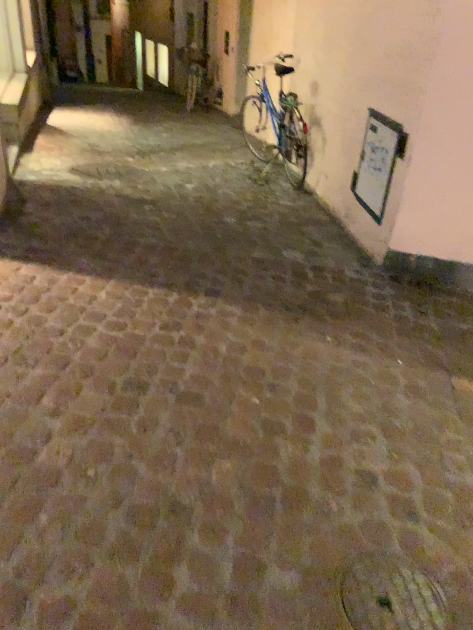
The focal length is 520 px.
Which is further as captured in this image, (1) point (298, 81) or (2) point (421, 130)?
(1) point (298, 81)

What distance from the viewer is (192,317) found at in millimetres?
2389

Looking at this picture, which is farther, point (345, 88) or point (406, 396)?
point (345, 88)

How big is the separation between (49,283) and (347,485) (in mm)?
1686

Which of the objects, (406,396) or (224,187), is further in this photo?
(224,187)

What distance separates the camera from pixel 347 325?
97.1 inches

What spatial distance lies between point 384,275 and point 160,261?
1266 mm

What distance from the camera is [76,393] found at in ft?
6.09

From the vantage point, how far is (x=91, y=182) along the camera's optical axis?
13.9ft

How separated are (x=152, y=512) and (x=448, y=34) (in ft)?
7.91

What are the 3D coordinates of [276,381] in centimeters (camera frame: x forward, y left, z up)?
(205, -16, -29)

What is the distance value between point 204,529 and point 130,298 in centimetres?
130

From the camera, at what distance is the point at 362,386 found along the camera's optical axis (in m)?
2.08

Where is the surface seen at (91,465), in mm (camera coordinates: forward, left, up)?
(1587, 440, -478)

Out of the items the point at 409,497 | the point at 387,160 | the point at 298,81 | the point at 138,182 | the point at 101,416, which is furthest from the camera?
the point at 298,81

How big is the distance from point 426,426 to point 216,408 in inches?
30.6

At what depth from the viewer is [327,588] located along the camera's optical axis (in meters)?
1.35

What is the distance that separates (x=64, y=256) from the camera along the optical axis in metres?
2.83

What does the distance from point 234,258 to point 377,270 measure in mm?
828

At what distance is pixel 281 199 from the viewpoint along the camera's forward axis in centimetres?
423

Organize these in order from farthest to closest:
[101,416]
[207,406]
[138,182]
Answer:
[138,182] → [207,406] → [101,416]

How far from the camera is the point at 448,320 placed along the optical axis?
2.60m

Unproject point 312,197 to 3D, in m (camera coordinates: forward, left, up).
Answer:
(4.25, -0.63, 0.91)
